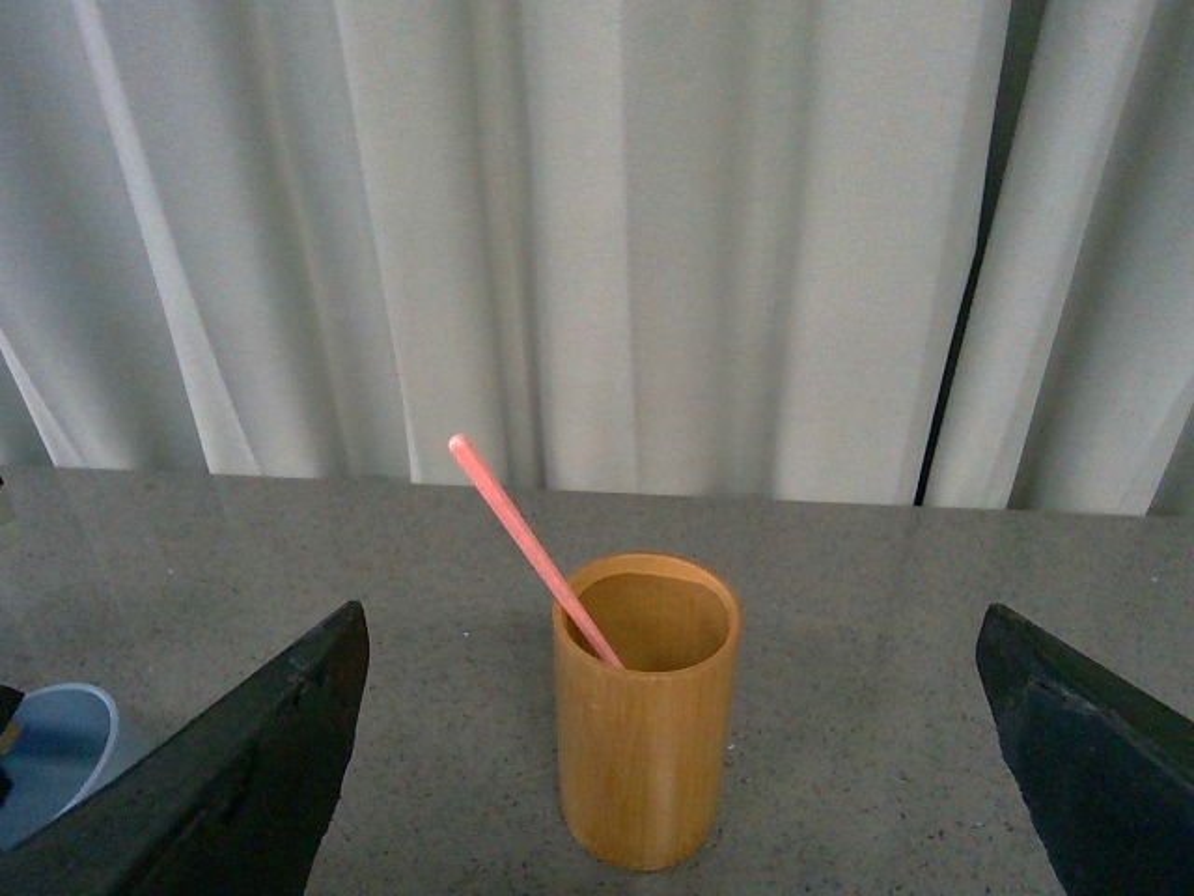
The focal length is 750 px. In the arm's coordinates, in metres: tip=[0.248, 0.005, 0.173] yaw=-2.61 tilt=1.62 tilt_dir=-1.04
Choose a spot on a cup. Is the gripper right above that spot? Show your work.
Cup: pixel (644, 727)
Where the gripper would land: below the image
Error right in the image ~ 0.005 m
Error up in the image ~ 0.140 m
Image right, in the arm's axes = (cos(yaw), sin(yaw)) = (cos(-2.61), sin(-2.61)) = (-0.862, -0.507)
Image up, in the arm's axes = (-sin(yaw), cos(yaw)) = (0.507, -0.862)
Move = error right * image right + error up * image up = 0.005 * (-0.862, -0.507) + 0.140 * (0.507, -0.862) = (0.067, -0.123) m
New position = tip + move = (0.248, 0.005) + (0.067, -0.123) = (0.315, -0.118) m
Distance to move = sqrt(0.067**2 + (-0.123)**2) = 0.140 m
Lined up (within 0.02 m)? 0.140 >= 0.02, so no
